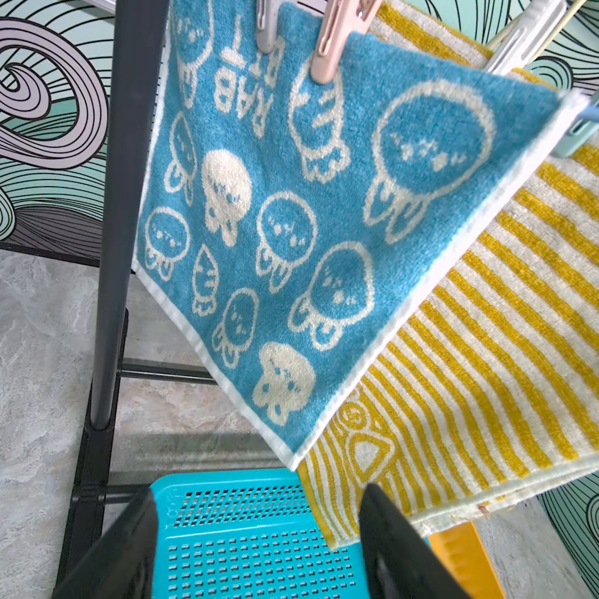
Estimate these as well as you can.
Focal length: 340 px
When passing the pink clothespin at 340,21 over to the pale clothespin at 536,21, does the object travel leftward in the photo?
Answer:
No
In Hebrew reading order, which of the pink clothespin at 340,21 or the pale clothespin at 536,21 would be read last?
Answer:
The pink clothespin
